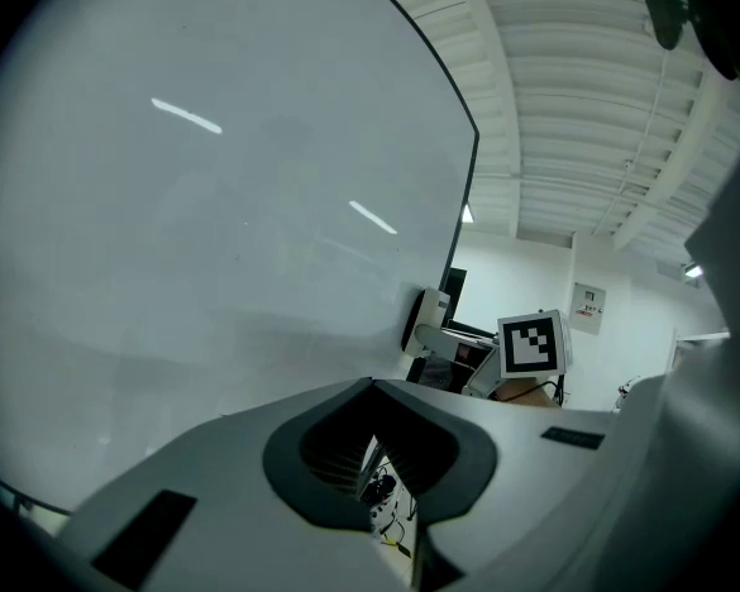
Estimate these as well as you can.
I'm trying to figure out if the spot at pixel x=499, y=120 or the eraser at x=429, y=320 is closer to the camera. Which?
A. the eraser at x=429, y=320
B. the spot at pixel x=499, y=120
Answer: A.
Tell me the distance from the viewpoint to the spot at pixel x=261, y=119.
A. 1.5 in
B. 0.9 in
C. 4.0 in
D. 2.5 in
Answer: C.
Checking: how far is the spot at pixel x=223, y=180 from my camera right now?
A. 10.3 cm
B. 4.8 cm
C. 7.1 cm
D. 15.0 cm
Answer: A.
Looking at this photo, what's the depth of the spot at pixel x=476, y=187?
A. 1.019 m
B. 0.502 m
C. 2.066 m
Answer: C.
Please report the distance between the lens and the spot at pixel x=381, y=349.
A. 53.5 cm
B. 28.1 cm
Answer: B.
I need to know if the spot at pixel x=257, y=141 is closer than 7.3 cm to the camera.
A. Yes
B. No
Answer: B.
